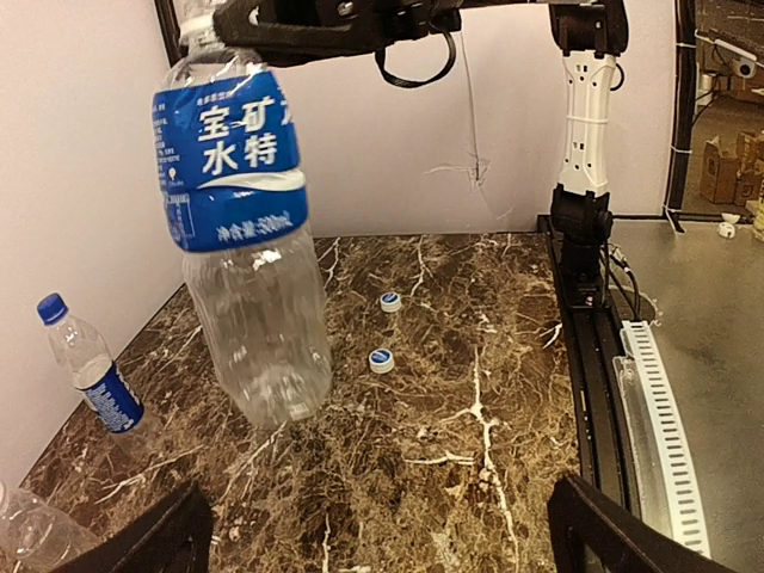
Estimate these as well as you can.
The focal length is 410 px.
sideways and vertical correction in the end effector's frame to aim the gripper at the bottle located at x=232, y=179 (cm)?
5.8 centimetres left and 6.4 centimetres up
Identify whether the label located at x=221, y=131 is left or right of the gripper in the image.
left
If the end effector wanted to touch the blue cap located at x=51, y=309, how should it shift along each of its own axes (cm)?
31.4 centimetres left, 5.9 centimetres down and 21.3 centimetres forward
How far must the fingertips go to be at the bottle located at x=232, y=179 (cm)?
approximately 12.7 centimetres
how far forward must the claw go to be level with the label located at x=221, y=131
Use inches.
approximately 3.7 inches
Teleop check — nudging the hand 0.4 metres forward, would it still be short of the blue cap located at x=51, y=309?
no
